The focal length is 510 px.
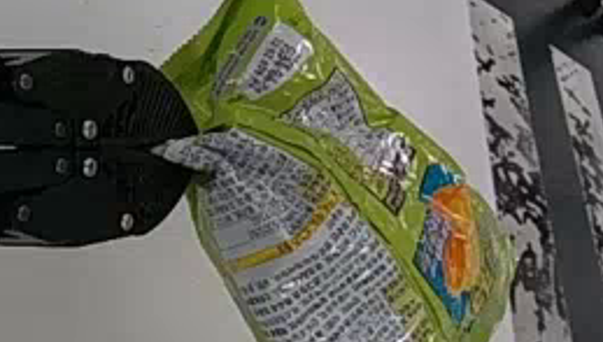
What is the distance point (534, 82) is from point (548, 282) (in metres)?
1.005

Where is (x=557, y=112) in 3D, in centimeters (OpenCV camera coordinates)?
(125.1, -28.4, 235.1)

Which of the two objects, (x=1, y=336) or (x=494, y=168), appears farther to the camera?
(x=494, y=168)

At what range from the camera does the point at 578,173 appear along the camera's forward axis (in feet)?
7.391

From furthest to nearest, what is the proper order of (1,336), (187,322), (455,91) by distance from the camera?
(455,91) > (187,322) > (1,336)

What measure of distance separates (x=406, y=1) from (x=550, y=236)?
1669mm

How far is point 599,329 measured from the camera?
1901 mm

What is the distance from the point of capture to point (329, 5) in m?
0.515

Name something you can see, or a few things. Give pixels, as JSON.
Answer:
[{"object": "bag", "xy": [313, 261]}]

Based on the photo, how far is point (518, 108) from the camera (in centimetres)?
215.5

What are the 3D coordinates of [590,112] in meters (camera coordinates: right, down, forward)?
(1.555, -0.312, 2.574)

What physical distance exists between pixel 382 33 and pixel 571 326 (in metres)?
1.718

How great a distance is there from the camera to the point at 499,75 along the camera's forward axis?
2168 mm

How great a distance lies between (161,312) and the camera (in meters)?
0.323

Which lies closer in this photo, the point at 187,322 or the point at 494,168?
the point at 187,322

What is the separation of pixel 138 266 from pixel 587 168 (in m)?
2.488

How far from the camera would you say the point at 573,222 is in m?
2.082

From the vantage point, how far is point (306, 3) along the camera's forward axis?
19.54 inches
